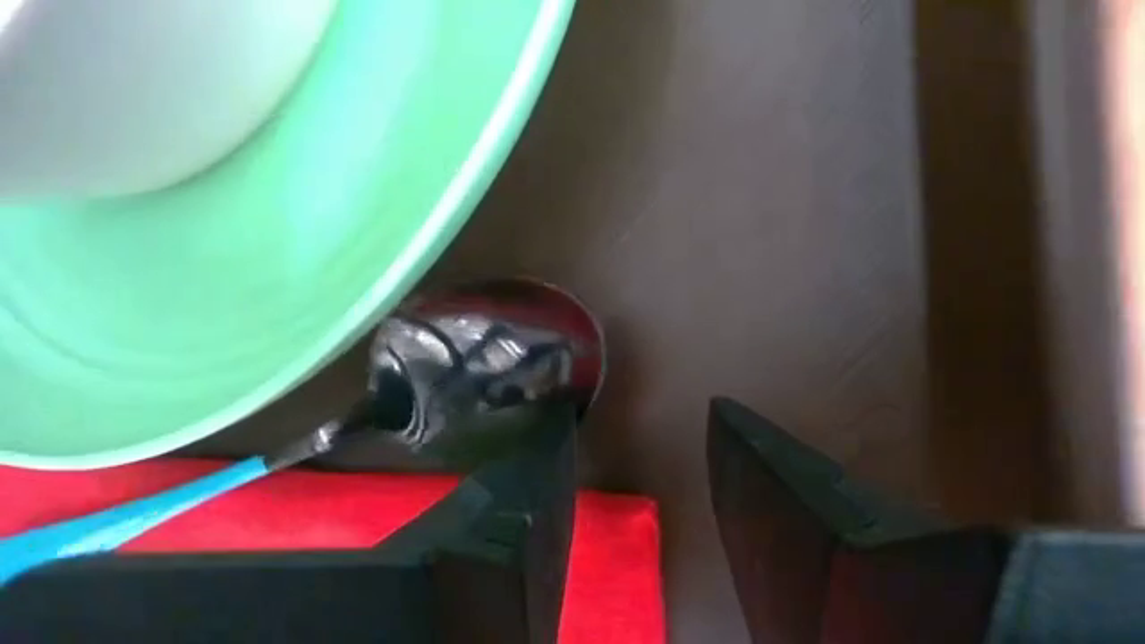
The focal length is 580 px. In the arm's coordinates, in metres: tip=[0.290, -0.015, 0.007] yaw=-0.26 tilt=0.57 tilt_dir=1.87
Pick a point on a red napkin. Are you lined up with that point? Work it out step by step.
Red napkin: at (305, 508)
Going straight down, the gripper lands at: (655, 419)
Error right in the picture: about -0.085 m
Error up in the picture: about -0.024 m
Picture right, in the arm's axes = (cos(yaw), sin(yaw)) = (cos(-0.26), sin(-0.26)) = (0.966, -0.257)
Picture up, in the arm's axes = (-sin(yaw), cos(yaw)) = (0.257, 0.966)
Move = error right * picture right + error up * picture up = -0.085 * (0.966, -0.257) + (-0.024) * (0.257, 0.966) = (-0.088, -0.001) m
Target = tip + move = (0.290, -0.015) + (-0.088, -0.001) = (0.202, -0.016) m
Length of the move = sqrt((-0.088)^2 + (-0.001)^2) = 0.088 m
Lined up (within 0.02 m)? 0.088 >= 0.02, so no
